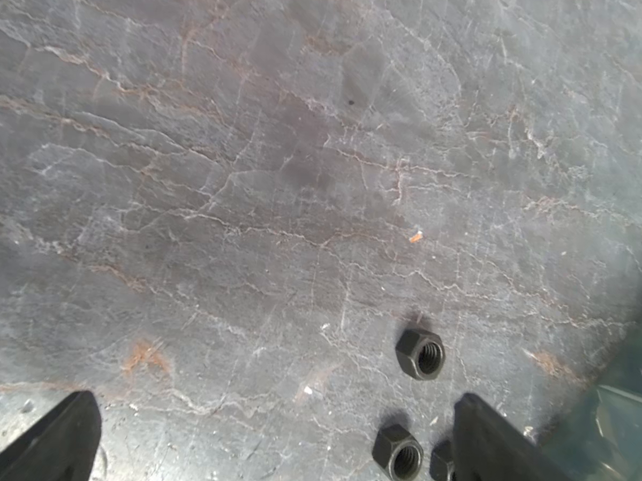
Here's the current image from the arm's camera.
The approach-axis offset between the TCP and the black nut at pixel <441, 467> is 4.7 centimetres.
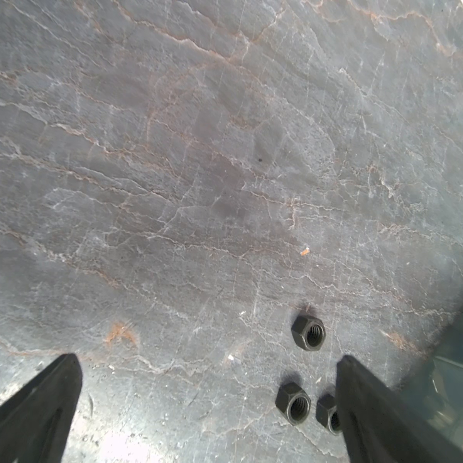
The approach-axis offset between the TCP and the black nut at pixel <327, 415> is 4.7 centimetres.
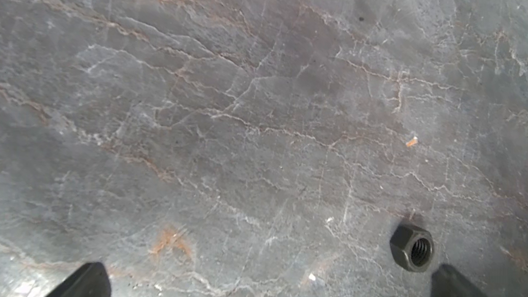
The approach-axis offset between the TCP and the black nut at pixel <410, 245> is 6.1 centimetres.
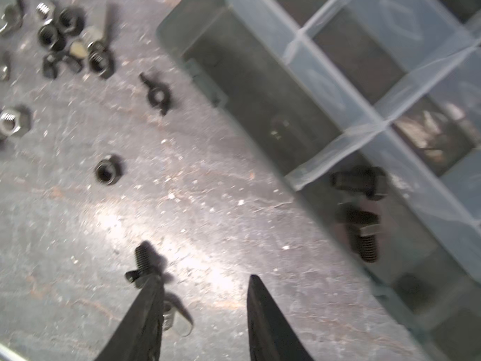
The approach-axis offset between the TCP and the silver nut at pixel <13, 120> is 16.6 centimetres.
